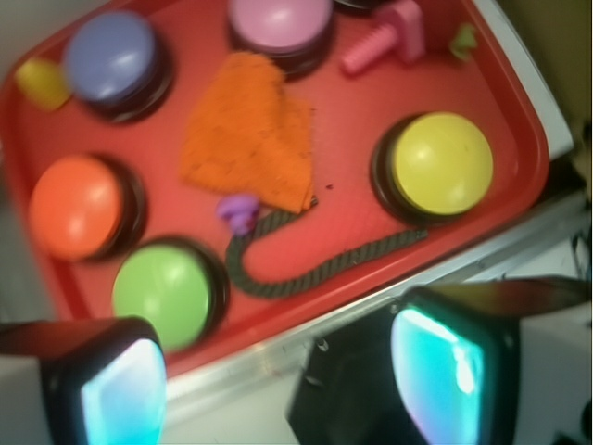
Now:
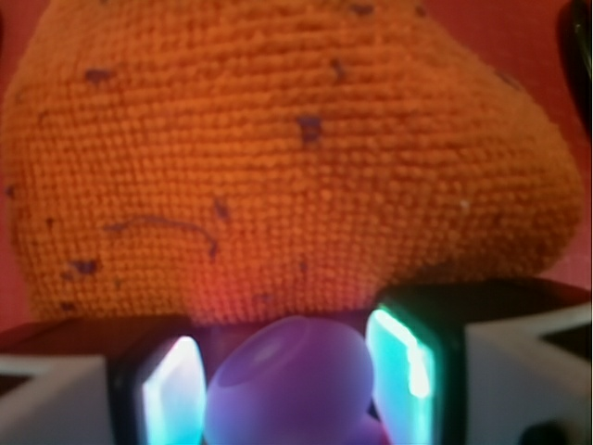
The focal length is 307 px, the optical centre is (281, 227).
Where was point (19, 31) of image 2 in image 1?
[185, 78]
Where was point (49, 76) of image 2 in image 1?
[205, 122]
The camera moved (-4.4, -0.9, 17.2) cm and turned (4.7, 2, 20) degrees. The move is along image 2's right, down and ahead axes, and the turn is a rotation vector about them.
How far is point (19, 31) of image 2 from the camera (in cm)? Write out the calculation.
Match in image 1: (185, 78)
Lens distortion: too large to triangulate
Depth ≈ 7.9 cm
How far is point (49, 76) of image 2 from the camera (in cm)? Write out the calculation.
Match in image 1: (205, 122)
Lens distortion: too large to triangulate
Depth ≈ 4.5 cm
